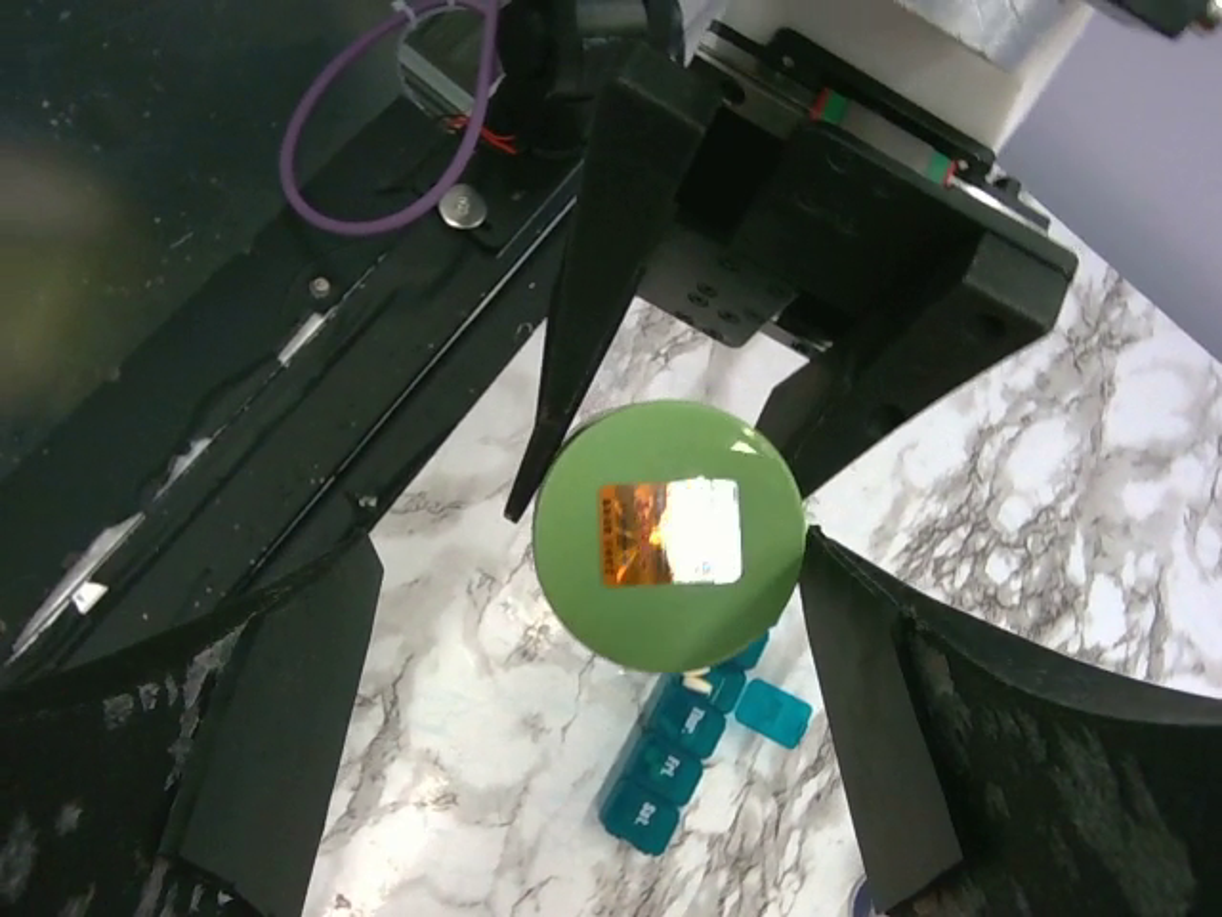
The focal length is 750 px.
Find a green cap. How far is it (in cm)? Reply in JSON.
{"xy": [669, 514], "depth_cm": 13.4}
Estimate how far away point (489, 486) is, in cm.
44.7
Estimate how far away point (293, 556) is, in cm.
41.3
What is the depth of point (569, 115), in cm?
45.6
